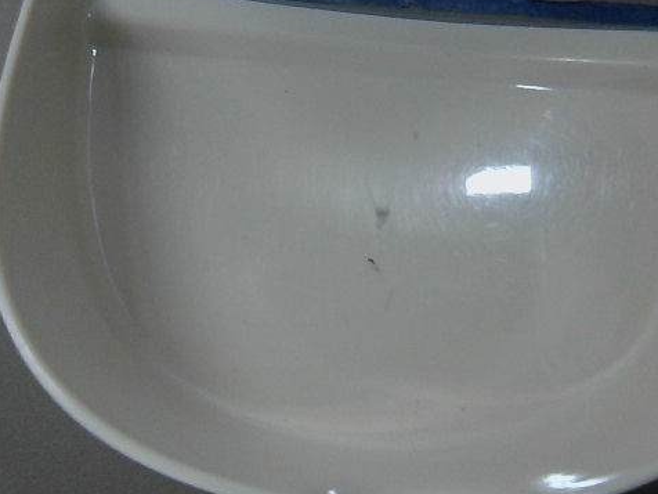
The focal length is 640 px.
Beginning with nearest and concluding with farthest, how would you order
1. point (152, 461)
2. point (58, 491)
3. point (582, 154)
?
point (152, 461) < point (58, 491) < point (582, 154)

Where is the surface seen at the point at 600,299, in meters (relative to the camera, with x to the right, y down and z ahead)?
(0.091, 0.018, 0.211)

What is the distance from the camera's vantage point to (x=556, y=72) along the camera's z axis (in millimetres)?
234

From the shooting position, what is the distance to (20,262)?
0.190m

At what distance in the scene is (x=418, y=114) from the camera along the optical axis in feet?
0.745

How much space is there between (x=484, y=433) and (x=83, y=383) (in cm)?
11.3

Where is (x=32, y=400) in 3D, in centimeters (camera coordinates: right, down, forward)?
(-9.2, 4.8, 20.8)

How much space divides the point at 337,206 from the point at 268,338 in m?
0.049

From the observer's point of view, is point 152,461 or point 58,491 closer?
point 152,461

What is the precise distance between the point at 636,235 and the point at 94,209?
183 mm

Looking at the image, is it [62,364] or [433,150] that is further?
[433,150]

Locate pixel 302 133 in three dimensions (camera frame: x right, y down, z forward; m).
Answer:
(-0.009, -0.039, 0.224)

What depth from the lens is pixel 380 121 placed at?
22.6cm

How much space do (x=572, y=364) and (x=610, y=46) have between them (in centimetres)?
12.3

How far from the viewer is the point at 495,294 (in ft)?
0.687

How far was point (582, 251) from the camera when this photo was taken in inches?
8.46

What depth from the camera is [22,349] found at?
175mm

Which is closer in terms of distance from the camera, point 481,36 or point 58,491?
point 58,491

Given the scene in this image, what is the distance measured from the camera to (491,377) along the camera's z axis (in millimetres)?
202

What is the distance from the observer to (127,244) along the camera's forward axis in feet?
0.696

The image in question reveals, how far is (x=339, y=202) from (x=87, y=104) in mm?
94

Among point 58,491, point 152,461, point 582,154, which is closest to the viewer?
point 152,461

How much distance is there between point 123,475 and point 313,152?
0.118m
